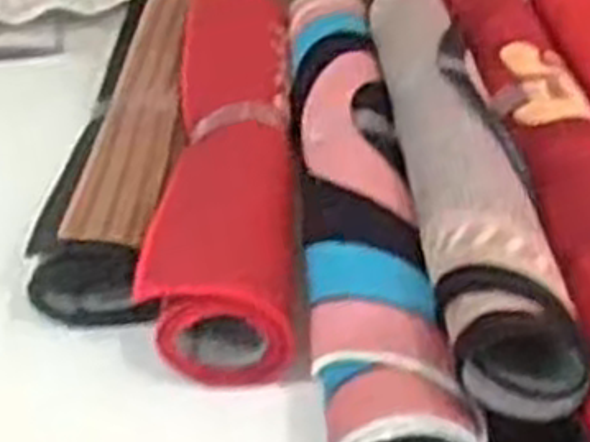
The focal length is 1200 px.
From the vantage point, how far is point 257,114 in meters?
1.577

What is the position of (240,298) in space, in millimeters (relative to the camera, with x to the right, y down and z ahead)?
(-51, 73, 1134)

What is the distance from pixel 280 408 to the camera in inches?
43.81

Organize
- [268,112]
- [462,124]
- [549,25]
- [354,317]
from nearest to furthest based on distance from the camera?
1. [354,317]
2. [462,124]
3. [268,112]
4. [549,25]

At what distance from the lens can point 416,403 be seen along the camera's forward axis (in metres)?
0.990

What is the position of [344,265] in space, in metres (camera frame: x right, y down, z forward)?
(0.049, 0.044, 1.181)

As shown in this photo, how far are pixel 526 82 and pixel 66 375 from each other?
2.163ft

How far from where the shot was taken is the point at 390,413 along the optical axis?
995 millimetres

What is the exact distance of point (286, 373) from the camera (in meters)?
1.126

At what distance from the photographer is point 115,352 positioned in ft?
4.202

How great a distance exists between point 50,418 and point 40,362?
9.9 centimetres

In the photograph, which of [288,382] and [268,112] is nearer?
[288,382]

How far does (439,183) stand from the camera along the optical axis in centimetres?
122.3

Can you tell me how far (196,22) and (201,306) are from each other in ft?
2.784

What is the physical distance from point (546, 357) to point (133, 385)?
1.505 feet

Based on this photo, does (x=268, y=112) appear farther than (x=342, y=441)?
Yes

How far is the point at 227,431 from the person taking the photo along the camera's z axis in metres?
1.138

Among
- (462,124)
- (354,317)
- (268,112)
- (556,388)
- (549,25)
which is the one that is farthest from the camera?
(549,25)

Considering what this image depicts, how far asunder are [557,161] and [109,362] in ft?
1.804

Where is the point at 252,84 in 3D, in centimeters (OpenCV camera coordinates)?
(-6.0, -19.3, 168.7)

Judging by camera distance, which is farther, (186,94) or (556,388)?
(186,94)

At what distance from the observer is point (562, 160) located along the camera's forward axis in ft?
4.466

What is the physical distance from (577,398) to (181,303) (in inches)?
15.08
